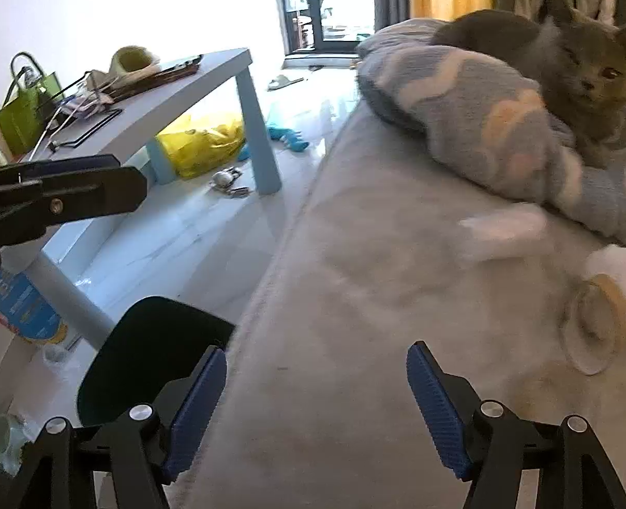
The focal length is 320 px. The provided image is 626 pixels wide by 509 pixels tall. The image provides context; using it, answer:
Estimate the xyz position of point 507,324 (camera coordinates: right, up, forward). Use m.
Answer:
(0.112, -0.040, 0.155)

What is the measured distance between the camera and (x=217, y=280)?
0.775 m

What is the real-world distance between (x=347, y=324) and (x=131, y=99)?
0.642 m

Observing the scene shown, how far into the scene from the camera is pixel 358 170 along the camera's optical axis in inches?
10.78

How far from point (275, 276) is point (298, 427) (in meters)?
0.109

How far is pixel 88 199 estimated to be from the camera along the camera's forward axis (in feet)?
0.306

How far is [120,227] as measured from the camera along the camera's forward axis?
0.980 m

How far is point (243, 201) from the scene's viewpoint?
38.22 inches

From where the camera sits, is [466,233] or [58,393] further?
[58,393]

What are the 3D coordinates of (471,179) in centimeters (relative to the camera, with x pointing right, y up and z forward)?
(13.7, 6.5, 24.5)

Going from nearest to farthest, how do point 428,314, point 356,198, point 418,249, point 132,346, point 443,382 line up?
point 443,382, point 428,314, point 418,249, point 356,198, point 132,346

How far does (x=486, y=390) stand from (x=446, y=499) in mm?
58

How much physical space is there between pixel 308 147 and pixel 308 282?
1041 mm

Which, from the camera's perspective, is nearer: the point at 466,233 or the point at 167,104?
the point at 466,233

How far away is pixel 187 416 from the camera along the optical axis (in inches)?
2.90

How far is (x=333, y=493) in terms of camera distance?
0.352ft

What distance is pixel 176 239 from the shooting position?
0.895 m

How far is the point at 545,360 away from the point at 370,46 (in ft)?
1.738

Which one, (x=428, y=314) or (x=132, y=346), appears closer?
(x=428, y=314)

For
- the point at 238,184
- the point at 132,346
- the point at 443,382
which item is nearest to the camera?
the point at 443,382

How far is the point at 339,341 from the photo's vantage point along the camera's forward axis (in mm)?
161

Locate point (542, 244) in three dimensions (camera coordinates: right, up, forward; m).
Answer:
(0.180, 0.009, 0.202)

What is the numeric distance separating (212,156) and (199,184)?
4.60 inches
